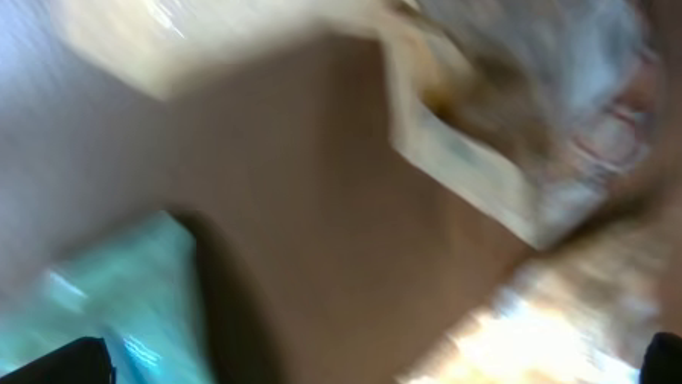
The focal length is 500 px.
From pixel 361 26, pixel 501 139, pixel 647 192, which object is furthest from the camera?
pixel 647 192

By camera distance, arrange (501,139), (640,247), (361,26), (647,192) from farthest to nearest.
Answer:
(647,192) → (640,247) → (361,26) → (501,139)

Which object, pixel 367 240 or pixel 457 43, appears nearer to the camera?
pixel 457 43

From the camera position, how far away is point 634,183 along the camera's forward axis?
232 mm

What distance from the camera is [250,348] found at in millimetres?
238

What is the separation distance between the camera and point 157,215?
0.202 meters

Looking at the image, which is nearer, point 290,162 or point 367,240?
point 290,162

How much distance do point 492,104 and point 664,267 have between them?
0.549 feet

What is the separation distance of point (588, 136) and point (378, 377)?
15.8cm

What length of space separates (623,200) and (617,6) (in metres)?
0.105

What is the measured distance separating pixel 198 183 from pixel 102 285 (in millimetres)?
52

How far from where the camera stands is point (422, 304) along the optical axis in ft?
0.795

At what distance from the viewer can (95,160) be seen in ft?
0.619

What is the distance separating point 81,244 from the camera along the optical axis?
0.663ft

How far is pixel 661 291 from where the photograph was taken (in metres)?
0.265

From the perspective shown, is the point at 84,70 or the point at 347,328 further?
the point at 347,328

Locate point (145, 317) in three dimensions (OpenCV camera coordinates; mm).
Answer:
(-72, 46, 182)

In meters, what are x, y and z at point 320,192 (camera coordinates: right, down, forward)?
(-0.009, 0.000, 0.209)

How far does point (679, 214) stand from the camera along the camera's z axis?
24.4cm

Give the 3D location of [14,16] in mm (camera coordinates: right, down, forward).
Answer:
(-109, -58, 164)

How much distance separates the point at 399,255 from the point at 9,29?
0.173 m

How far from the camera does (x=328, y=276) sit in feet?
0.745

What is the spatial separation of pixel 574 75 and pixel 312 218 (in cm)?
11.5
